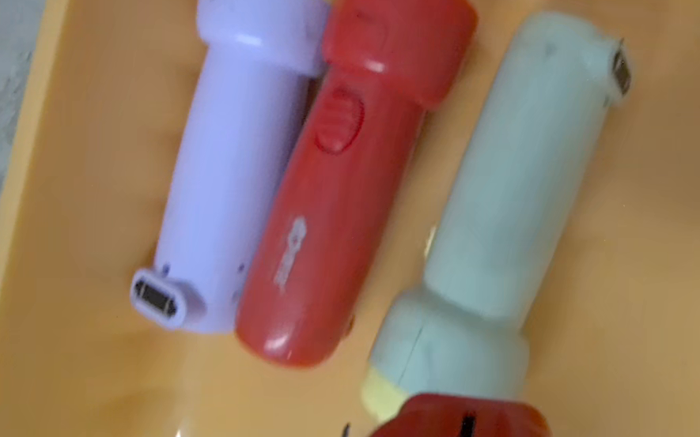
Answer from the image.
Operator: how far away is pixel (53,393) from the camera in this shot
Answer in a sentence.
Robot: The distance from the camera to pixel (53,393) is 19.2 centimeters.
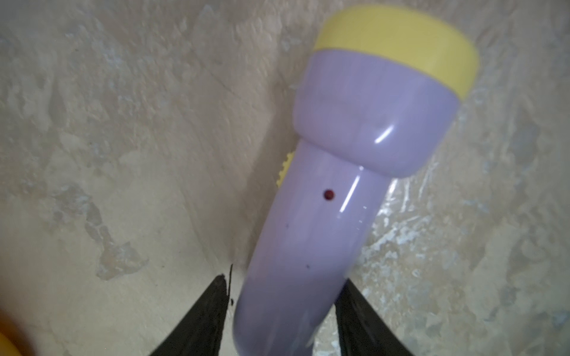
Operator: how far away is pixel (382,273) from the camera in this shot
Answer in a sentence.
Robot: The distance from the camera to pixel (382,273) is 10.3 centimeters.
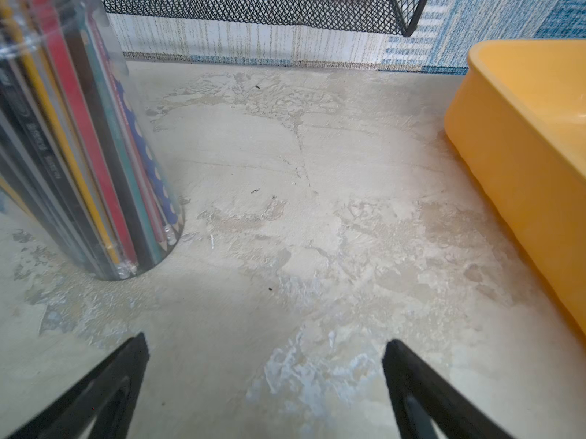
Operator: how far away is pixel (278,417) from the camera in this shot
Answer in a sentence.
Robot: The distance from the camera to pixel (278,417) is 13.1 centimeters.
